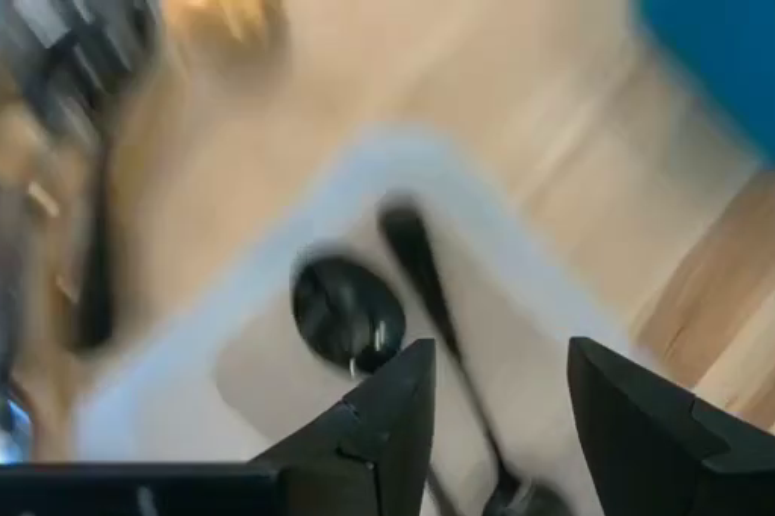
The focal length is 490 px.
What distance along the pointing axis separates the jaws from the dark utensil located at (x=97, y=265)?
7.1 cm.
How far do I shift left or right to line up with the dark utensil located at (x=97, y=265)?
Left by 14.4 cm.
